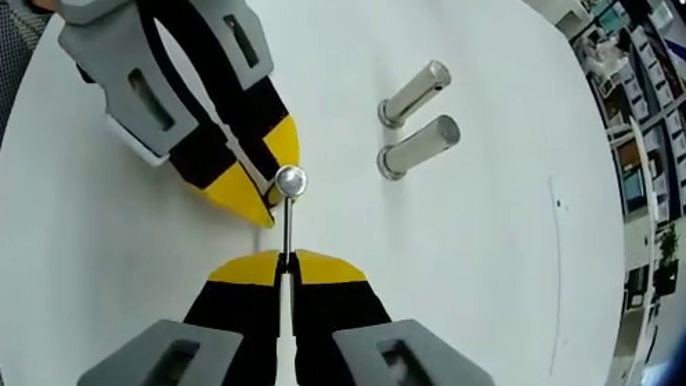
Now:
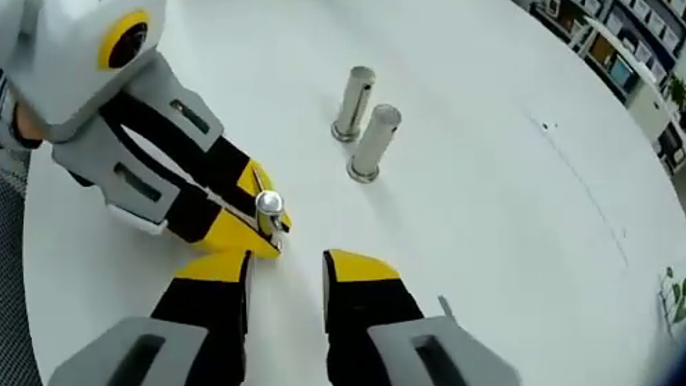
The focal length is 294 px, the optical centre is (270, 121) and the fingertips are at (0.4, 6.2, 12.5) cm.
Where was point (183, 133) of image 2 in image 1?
[226, 58]
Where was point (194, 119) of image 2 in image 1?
[244, 46]
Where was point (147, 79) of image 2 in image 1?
out of view
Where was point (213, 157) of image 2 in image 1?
[250, 98]
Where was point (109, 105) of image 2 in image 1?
out of view
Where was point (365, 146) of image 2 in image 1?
[408, 146]
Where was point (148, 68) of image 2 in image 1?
out of view
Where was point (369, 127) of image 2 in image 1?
[423, 131]
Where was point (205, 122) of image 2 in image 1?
[255, 53]
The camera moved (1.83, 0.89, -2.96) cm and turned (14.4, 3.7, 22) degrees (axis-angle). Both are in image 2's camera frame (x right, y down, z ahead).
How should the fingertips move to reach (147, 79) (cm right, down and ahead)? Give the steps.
In image 1: out of view, so can't triangulate
Depth ≈ 15.1 cm
Right of the camera ≈ -6.8 cm
Down from the camera ≈ -2.3 cm
Offset = (right, down, depth) - fingertips = (-6.8, -2.3, 15.1) - (0.4, 6.2, 12.5) = (-7.2, -8.5, 2.6) cm
Would the fingertips close on that exact spot? no
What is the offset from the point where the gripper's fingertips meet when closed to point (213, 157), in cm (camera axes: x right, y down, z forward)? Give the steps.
In image 1: (250, 98)
Lens distortion: small
With the camera's turn undone = (250, 98) rotated by (-14.4, -3.7, -22) degrees = (238, 184)
Parallax in y = 184 - 157 = 27 px
Pixels from centre = 184 - 121 = 63 px
Depth = (focal length × move down - pixels from centre × move ahead) / parallax = (294 × 0.89 - 63 × (-2.96)) / 27 = (261.66 - (-186.48)) / 27 = 448.14 / 27 = 16.6 cm
Right of the camera = (x - centre x) × depth / focal length = (213 - 270) × 16.6 / 294 = -3.2 cm
Down from the camera = (y - centre y) × depth / focal length = (157 - 121) × 16.6 / 294 = 2.0 cm
Offset = (right, down, depth) - fingertips = (-3.2, 2.0, 16.6) - (0.4, 6.2, 12.5) = (-3.6, -4.2, 4.1) cm
Would the fingertips close on that exact spot? no
